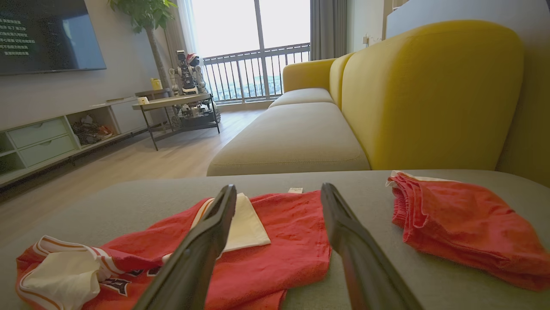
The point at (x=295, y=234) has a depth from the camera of 0.3 m.
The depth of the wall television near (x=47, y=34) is 1.9 m.
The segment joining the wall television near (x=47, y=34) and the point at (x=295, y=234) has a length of 2.9 m.
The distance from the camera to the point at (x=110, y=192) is 0.5 m.
